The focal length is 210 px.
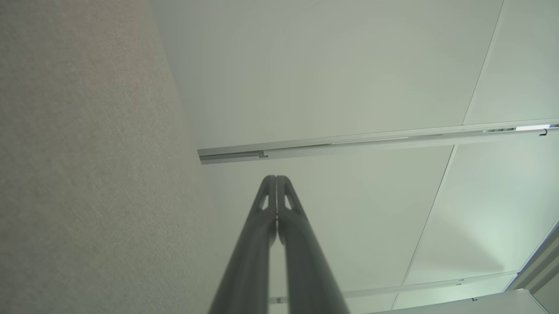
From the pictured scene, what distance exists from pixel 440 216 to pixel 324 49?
0.996 meters

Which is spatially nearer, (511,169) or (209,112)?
(209,112)

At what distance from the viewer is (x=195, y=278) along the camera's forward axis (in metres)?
0.342

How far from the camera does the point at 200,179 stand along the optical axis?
0.436m

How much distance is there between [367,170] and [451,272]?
42.09 inches

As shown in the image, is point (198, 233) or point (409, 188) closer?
point (198, 233)

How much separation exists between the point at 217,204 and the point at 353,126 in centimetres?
64.1

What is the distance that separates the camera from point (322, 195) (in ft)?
3.098

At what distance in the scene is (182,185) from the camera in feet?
1.121

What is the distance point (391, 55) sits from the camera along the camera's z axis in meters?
0.674

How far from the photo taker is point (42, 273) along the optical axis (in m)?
0.127

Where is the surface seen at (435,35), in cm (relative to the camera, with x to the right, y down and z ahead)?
(49.2, -41.7, 65.1)

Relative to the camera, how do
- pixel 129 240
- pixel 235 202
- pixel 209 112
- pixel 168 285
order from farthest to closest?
1. pixel 235 202
2. pixel 209 112
3. pixel 168 285
4. pixel 129 240

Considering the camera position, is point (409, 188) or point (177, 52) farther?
point (409, 188)

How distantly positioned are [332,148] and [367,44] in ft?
1.193

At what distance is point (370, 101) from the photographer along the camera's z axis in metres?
0.748

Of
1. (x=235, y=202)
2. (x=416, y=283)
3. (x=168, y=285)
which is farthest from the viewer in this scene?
(x=416, y=283)

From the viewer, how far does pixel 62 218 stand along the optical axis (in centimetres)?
14.3

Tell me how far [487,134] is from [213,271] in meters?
1.119

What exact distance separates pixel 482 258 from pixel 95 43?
1.929m

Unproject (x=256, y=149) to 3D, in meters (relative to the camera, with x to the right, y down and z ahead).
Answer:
(-0.087, -0.066, 0.812)

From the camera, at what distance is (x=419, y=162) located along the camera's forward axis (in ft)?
2.930

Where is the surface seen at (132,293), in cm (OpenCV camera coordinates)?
(-14.2, 12.2, 20.1)
